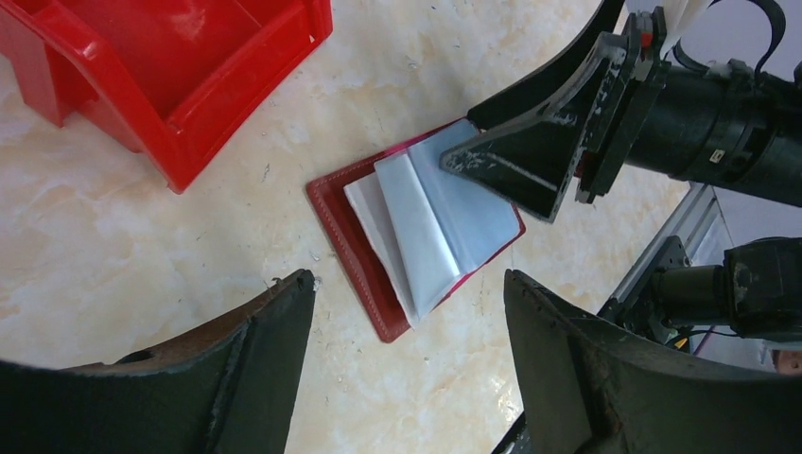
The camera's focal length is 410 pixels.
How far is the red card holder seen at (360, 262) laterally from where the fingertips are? 2.7cm left
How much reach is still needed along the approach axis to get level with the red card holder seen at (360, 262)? 5.5cm
